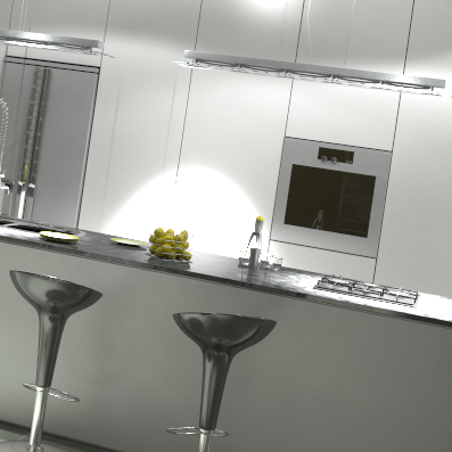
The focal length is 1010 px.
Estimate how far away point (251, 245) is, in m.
5.45
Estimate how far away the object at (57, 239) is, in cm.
546.4
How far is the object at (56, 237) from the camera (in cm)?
546.3
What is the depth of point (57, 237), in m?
5.46
